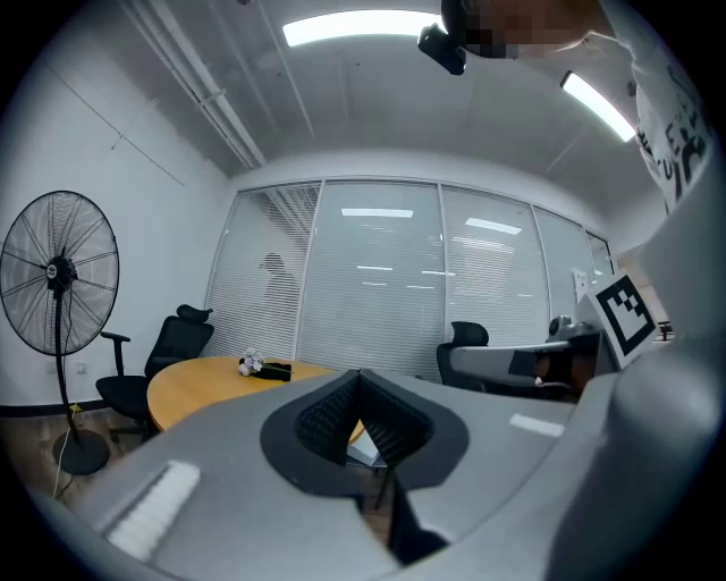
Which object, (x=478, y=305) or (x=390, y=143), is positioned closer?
(x=478, y=305)

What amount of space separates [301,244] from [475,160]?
217.4 centimetres

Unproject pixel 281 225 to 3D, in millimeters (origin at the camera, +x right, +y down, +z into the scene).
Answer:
(-735, -579, 1512)

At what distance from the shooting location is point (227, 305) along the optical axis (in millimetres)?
1381

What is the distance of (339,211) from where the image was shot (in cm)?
147.2

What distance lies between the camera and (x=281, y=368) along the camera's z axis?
91.8 cm

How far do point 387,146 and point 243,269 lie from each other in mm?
2018

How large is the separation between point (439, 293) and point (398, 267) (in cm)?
37.6

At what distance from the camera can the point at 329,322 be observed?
1264 millimetres

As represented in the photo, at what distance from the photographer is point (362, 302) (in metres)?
1.276

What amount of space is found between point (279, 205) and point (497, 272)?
7.053ft

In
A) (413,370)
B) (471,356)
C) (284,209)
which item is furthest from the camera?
(284,209)

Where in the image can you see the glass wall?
(381, 245)

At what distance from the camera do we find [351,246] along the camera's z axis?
1.386m

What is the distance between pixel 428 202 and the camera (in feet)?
4.650

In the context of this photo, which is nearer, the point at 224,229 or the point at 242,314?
the point at 242,314

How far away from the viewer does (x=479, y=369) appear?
0.107 meters

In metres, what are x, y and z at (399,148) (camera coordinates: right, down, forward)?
(0.469, -1.551, 1.591)
